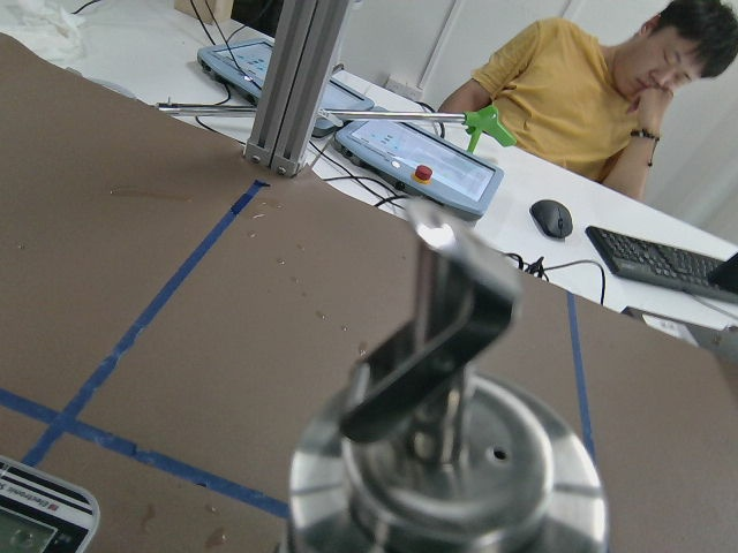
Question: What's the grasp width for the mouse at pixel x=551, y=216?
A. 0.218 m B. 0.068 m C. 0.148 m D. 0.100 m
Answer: B.

